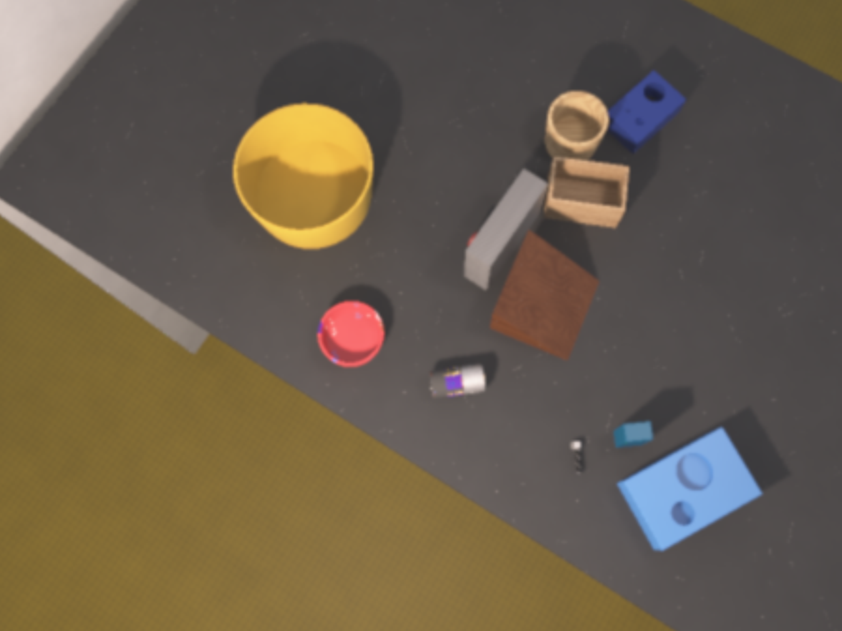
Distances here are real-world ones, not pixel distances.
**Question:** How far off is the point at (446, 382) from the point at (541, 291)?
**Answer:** 126 millimetres

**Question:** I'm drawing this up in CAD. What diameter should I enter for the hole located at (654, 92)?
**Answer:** 23 millimetres

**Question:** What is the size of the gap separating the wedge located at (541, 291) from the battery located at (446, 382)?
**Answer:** 39 millimetres

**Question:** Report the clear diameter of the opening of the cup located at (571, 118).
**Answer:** 53 millimetres

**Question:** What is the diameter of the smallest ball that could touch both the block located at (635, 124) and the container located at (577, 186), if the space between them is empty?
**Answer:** 38 millimetres

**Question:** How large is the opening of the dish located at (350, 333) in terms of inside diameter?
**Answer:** 58 millimetres

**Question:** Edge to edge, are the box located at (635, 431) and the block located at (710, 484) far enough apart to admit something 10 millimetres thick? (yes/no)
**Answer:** yes

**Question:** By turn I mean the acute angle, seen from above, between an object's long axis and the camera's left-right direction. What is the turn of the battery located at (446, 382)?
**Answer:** 8°

